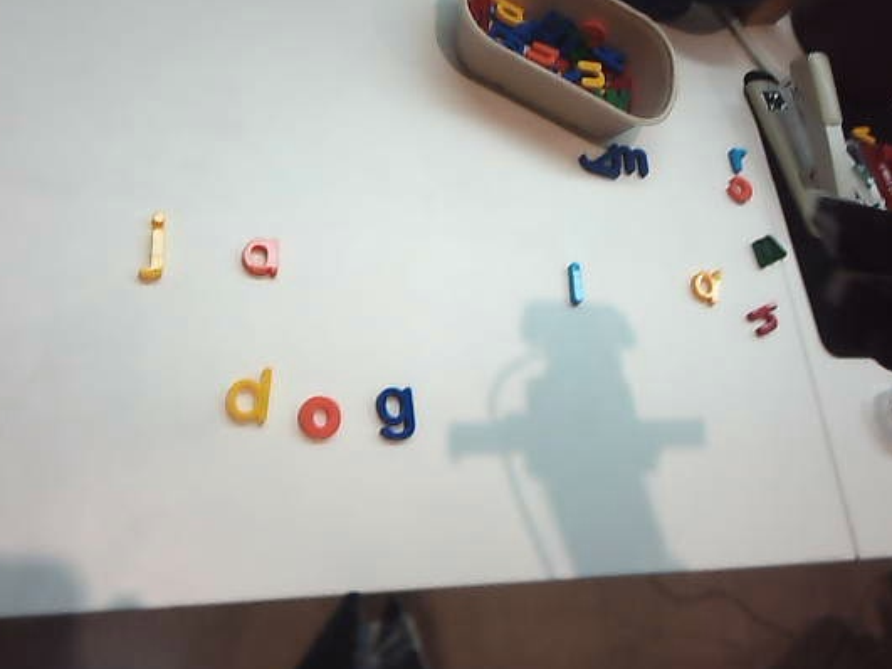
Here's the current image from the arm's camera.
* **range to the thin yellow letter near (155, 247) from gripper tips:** 38.8 centimetres
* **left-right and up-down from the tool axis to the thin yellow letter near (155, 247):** 16.0 centimetres left and 9.9 centimetres down
